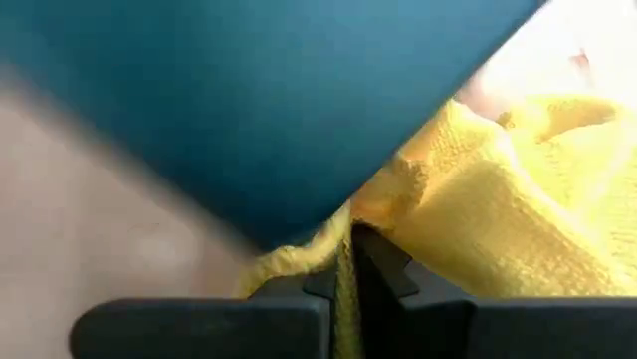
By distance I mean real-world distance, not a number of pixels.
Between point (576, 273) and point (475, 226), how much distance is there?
1.02 inches

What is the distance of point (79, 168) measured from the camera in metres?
0.091

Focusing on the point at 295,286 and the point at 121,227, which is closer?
the point at 295,286

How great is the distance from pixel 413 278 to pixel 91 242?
0.085m

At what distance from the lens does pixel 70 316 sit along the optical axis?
85 mm

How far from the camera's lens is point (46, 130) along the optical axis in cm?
9.1

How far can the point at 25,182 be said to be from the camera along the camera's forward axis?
0.088m

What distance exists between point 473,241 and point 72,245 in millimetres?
109

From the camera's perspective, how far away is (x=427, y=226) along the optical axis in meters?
0.094

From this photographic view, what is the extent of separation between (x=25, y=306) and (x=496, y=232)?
12.5 centimetres

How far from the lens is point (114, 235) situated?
9.0cm

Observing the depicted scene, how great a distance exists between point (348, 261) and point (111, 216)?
0.222 feet

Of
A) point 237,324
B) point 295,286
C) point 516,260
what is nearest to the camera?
point 237,324

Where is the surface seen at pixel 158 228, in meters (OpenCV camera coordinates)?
(-0.045, 0.014, 0.092)

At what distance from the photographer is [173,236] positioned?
0.302 ft

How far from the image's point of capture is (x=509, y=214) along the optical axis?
8.6cm

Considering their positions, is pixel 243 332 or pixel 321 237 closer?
pixel 243 332

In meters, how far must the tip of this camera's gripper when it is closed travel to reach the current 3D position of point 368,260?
0.035

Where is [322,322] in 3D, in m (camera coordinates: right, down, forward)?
(0.001, 0.016, 0.036)

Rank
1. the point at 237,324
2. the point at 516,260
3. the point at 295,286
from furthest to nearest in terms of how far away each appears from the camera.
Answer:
the point at 516,260, the point at 295,286, the point at 237,324

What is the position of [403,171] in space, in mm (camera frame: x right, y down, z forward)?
(26, -3, 99)

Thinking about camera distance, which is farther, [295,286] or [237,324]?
[295,286]

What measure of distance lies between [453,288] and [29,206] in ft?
0.355

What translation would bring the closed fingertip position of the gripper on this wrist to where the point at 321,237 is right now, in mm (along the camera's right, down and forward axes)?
(-9, -3, -23)

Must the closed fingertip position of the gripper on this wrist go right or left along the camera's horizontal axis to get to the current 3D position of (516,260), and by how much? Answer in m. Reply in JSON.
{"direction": "right", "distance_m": 0.041}

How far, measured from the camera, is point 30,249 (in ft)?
0.280
